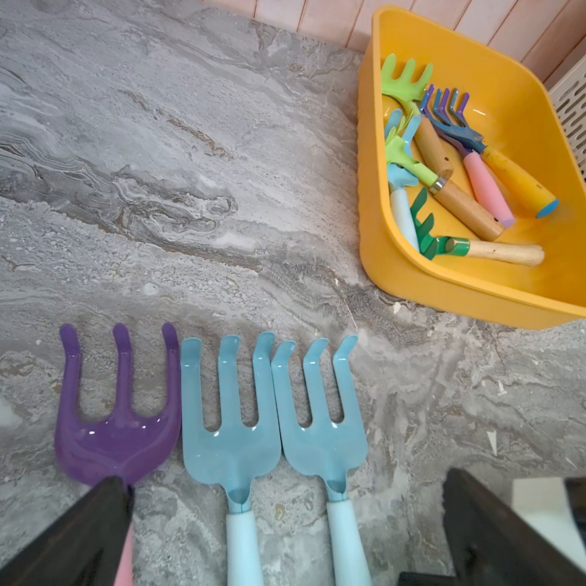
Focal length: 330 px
**Question:** Please estimate the fingertips' distance from the light blue rake near (323, 448). Give it in millimeters. Digits only.
**Answer:** 146

